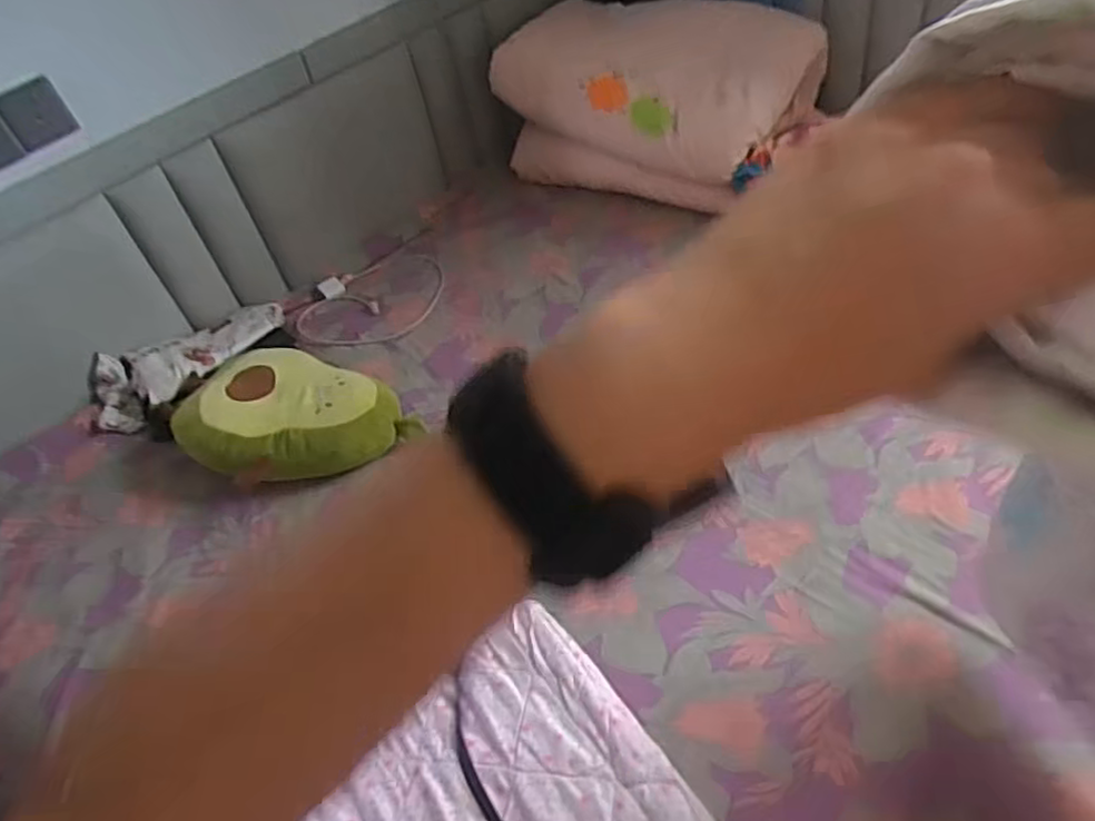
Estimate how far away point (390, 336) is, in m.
1.433
